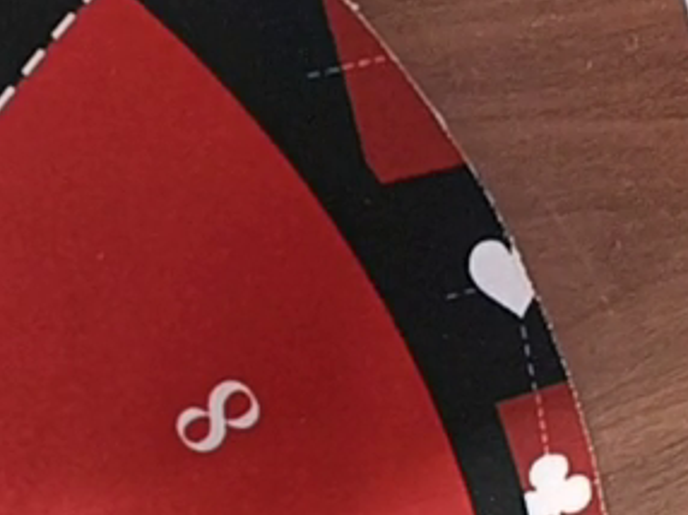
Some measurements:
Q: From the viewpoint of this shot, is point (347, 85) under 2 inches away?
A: No
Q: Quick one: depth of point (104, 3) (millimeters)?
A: 124
